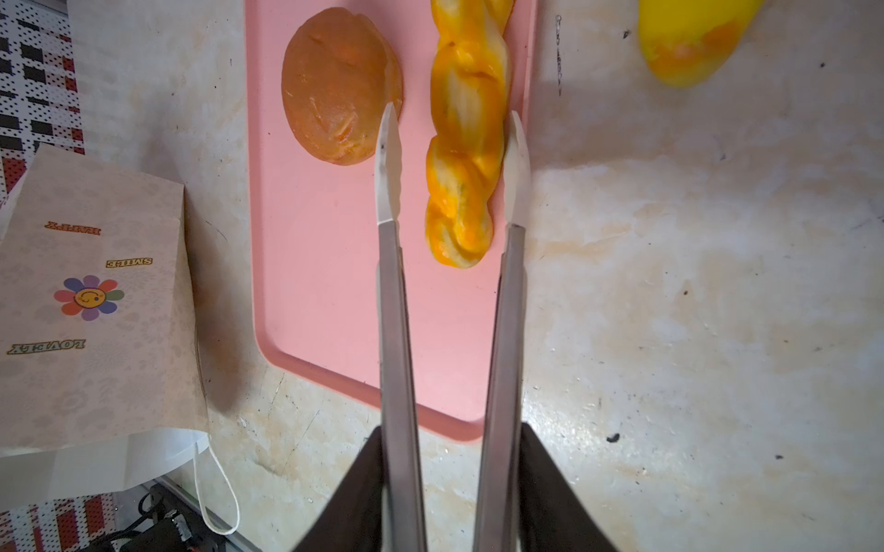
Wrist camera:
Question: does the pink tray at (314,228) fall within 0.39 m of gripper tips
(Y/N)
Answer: Y

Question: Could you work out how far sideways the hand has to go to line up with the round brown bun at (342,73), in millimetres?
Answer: left: 64 mm

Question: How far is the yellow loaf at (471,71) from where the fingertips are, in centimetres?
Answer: 17.9 cm

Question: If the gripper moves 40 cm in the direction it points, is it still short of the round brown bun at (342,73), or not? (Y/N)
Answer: N

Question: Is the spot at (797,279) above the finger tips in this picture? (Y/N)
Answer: Y

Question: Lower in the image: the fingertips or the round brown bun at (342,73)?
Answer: the fingertips

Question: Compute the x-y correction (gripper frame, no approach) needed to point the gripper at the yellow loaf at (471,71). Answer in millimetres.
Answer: right: 16 mm / up: 103 mm

